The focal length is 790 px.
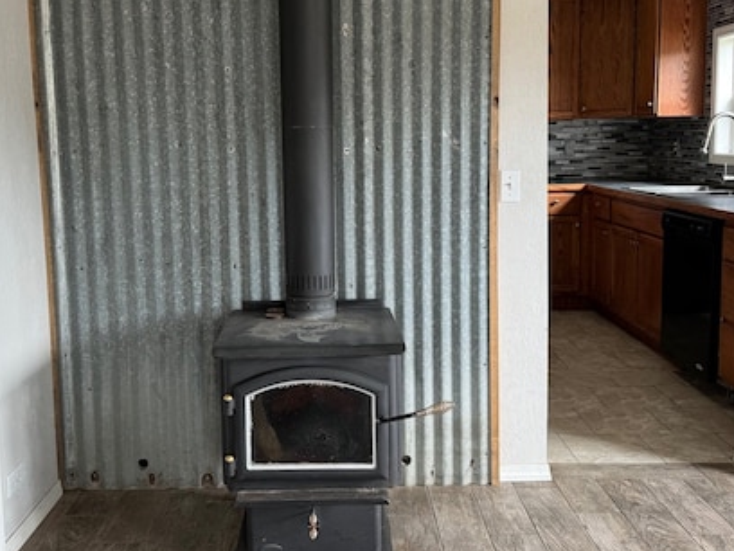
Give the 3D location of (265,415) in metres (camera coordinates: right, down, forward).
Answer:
(-0.31, 0.43, 2.44)

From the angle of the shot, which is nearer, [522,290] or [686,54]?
[522,290]

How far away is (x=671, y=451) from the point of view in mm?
3428

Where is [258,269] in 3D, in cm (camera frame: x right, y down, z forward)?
(-41, -2, 297)

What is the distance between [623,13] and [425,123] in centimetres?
338

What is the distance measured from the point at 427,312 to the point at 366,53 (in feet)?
3.27

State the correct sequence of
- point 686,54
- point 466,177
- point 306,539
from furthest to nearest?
point 686,54
point 466,177
point 306,539

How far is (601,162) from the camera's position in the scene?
20.8 feet

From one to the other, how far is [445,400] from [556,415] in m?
1.00

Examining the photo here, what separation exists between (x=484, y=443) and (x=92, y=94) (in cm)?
198

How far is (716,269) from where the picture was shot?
3.97m

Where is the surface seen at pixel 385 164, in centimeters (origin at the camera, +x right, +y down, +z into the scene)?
(7, -41, 293)

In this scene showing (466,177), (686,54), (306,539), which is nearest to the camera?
(306,539)

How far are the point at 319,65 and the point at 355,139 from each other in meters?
0.41

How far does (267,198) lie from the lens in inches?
115

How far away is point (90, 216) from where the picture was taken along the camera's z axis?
2.90 metres

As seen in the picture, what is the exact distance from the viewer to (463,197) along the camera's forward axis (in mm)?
2969

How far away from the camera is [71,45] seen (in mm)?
2799

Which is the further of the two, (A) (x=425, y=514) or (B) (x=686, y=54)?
(B) (x=686, y=54)

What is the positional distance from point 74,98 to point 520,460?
2183 millimetres

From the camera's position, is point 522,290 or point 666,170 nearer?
point 522,290

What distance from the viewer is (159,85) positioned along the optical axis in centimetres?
284

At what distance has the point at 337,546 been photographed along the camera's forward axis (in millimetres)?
2495
